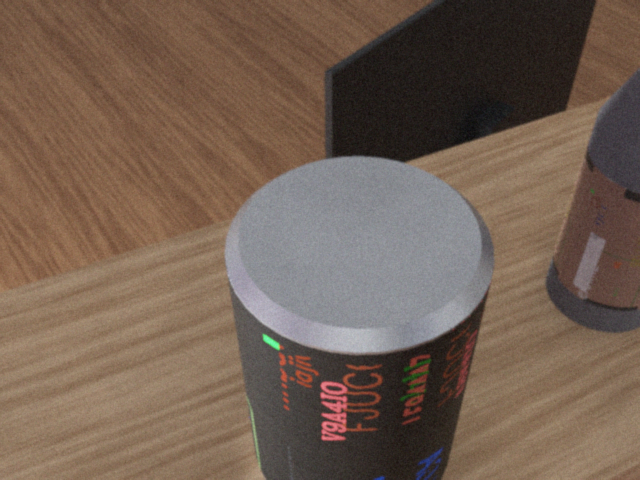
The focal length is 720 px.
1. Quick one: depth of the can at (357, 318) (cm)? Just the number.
17.5
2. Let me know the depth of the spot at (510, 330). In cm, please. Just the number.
30.8
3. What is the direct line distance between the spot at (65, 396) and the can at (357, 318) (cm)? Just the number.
16.5
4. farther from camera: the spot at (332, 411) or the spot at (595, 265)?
spot at (595, 265)
